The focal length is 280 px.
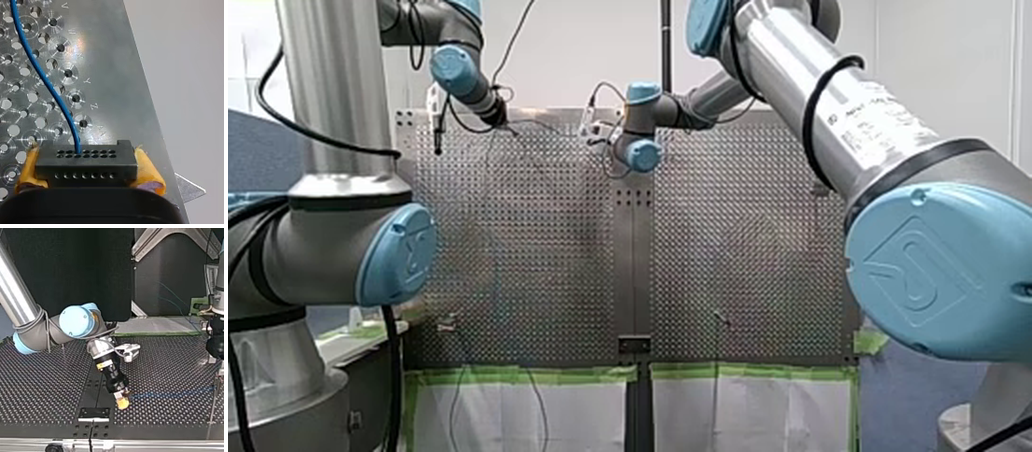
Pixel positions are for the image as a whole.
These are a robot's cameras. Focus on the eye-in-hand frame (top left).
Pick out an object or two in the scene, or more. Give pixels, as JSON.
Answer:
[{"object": "black connector", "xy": [85, 163]}, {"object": "cable", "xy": [44, 79]}]

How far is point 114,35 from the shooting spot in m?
0.227

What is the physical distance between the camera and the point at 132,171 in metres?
0.106

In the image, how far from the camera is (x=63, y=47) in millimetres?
213

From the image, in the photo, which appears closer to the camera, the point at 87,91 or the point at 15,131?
the point at 15,131

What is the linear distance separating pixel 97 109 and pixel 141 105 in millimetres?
37

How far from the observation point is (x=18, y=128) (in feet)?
0.636

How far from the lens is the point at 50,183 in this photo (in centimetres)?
10.2

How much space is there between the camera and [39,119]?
200 millimetres

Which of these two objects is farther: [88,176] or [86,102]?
[86,102]

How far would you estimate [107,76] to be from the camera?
0.221m

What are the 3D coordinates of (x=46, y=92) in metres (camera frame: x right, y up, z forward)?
(-0.048, 0.014, 0.203)

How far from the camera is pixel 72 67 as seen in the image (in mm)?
212

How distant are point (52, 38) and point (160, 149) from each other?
121mm

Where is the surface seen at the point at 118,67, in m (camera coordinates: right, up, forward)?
(0.005, 0.035, 0.226)

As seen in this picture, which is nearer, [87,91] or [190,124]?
[87,91]

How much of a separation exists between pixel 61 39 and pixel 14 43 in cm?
3.5

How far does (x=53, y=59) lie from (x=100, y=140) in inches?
2.78
